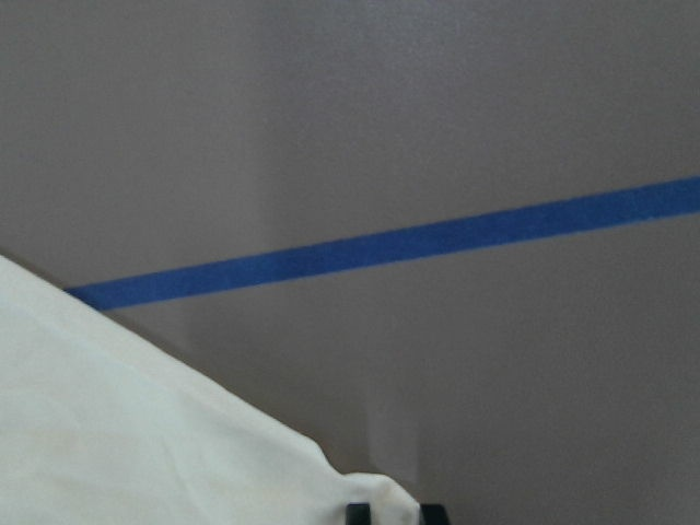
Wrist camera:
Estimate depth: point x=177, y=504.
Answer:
16.9 cm.
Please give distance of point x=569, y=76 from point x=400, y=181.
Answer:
5.7 cm.
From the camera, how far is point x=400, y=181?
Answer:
15.7 cm.
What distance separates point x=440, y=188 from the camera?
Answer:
15.5 cm.
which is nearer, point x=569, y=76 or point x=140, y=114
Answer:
Point x=569, y=76.
